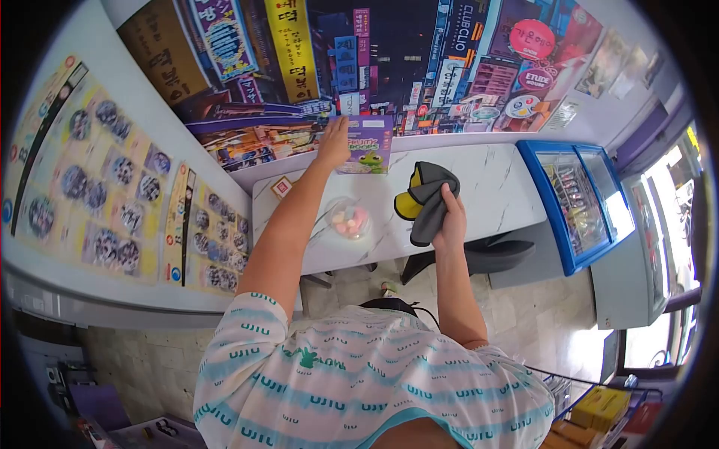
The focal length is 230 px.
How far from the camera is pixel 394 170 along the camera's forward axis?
0.845m

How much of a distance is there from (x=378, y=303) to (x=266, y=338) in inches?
17.32

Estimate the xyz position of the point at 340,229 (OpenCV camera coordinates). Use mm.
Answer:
(-51, 0, 710)

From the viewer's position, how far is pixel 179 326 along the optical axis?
0.393m

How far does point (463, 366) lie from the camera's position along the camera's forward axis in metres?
0.204

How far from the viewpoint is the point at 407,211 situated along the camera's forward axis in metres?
0.477

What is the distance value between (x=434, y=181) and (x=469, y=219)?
0.462 meters

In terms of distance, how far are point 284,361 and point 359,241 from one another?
1.901 ft

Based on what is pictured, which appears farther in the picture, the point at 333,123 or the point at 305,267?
the point at 305,267

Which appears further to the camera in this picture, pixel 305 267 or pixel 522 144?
pixel 522 144

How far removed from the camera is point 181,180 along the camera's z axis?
1.484ft

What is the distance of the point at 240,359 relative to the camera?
0.544 ft

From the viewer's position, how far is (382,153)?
2.336 ft

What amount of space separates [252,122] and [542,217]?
1.162 metres

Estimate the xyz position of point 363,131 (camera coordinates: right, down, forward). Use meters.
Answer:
(0.019, -0.280, 0.620)

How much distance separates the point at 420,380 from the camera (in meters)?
0.188

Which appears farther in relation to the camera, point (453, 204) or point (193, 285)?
point (193, 285)

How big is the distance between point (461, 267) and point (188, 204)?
2.117ft

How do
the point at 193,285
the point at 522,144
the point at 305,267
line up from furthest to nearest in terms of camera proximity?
the point at 522,144, the point at 305,267, the point at 193,285

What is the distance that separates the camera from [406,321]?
1.267 ft

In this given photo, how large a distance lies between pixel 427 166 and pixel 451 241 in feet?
0.485

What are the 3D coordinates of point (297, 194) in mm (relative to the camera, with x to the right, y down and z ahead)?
(-104, -61, 389)

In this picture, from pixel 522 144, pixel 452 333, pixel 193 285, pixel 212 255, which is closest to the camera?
pixel 452 333
